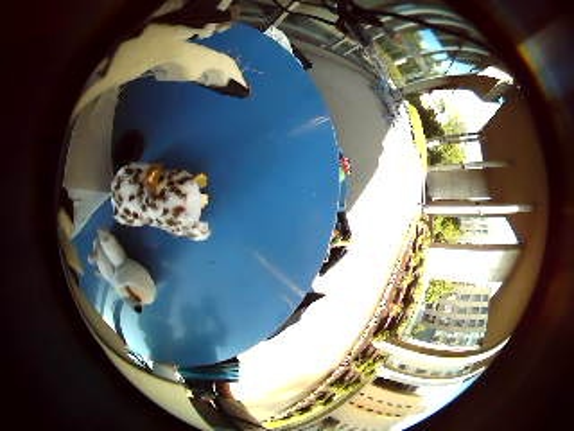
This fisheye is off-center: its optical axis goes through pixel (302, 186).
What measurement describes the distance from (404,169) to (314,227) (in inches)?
214.64

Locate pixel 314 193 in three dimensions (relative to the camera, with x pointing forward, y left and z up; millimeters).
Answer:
(363, -38, 15)

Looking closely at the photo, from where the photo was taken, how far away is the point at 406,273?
3830 millimetres

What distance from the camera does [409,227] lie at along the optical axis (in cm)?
441.0

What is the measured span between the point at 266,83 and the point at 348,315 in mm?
3198

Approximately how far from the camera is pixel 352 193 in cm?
191.5

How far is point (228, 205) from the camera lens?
9.09 inches

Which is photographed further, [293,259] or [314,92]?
[314,92]

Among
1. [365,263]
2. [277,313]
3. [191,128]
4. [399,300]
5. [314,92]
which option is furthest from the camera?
[399,300]

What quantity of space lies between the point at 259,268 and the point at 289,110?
1.270 ft

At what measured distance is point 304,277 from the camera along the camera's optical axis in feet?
1.108

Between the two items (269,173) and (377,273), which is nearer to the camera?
(269,173)

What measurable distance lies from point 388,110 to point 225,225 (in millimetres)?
5534

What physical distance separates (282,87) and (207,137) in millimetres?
245

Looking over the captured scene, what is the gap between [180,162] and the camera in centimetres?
17.5

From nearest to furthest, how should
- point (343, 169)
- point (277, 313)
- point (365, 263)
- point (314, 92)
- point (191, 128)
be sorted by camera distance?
point (191, 128) < point (277, 313) < point (314, 92) < point (343, 169) < point (365, 263)

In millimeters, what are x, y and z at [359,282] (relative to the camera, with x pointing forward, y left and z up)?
(2126, -1097, -1558)

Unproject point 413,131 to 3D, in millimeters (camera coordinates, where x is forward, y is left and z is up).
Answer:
(5267, -5966, 3531)

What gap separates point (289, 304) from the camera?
1.017 feet

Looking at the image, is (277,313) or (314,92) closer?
(277,313)

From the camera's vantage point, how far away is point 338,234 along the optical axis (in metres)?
1.175

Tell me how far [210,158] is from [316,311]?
79.90 inches

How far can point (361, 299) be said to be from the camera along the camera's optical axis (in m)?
2.231
